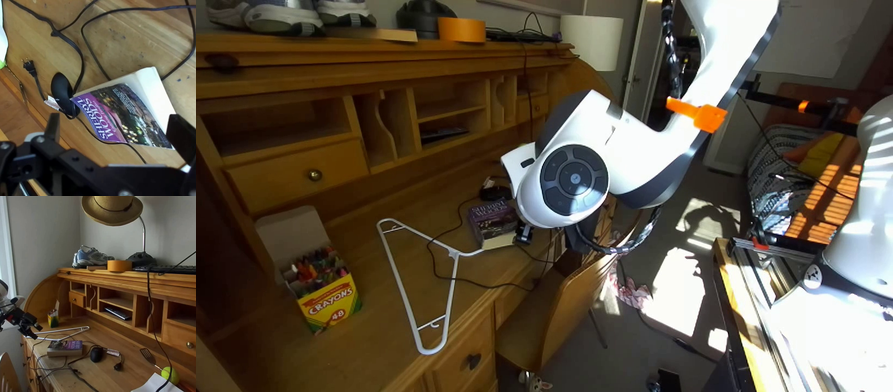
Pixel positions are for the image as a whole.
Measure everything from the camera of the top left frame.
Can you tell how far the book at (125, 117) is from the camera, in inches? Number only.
11.3
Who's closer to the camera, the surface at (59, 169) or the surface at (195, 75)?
surface at (59, 169)
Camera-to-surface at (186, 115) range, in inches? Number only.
10.3
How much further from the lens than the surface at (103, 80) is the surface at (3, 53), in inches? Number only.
9.8
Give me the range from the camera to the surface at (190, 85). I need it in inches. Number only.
9.4
